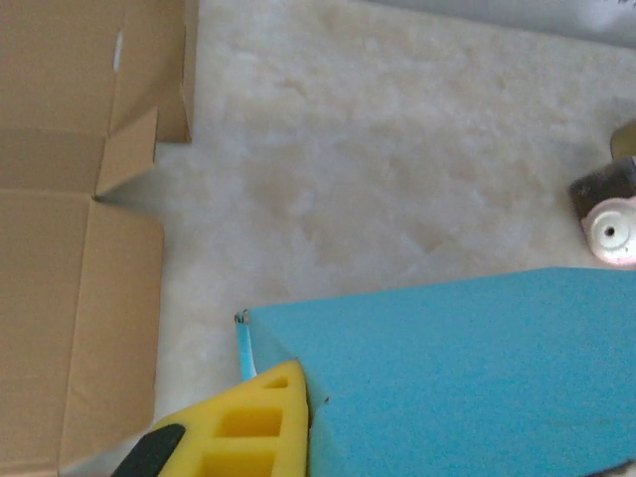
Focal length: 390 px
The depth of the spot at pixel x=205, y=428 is 6.3 centimeters.
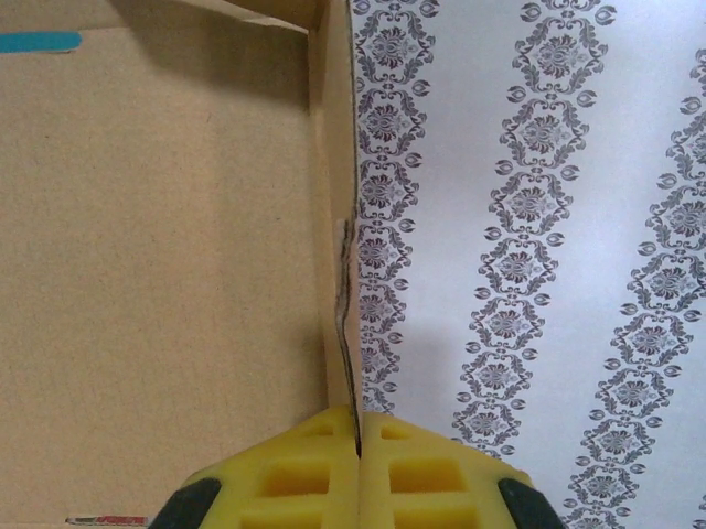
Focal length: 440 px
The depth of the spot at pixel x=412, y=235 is 40.9 centimeters.
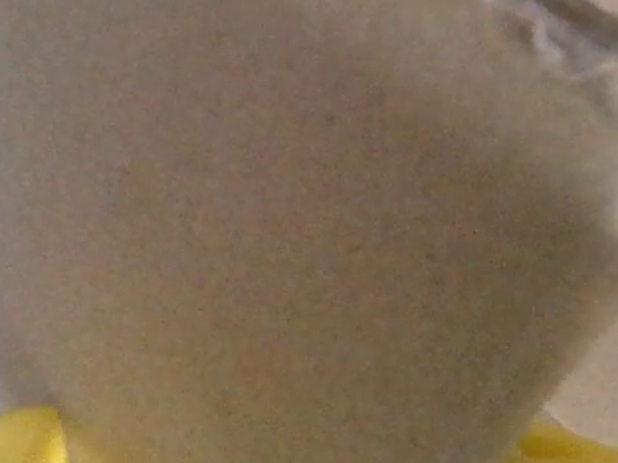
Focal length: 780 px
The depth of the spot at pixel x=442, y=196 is 5.4 centimeters.
